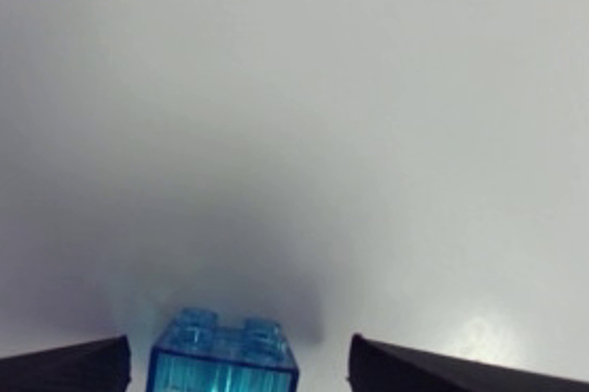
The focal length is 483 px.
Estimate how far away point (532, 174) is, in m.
0.127
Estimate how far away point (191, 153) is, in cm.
12.7
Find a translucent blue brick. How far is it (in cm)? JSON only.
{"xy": [219, 375], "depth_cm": 9.7}
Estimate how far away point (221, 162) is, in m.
0.127
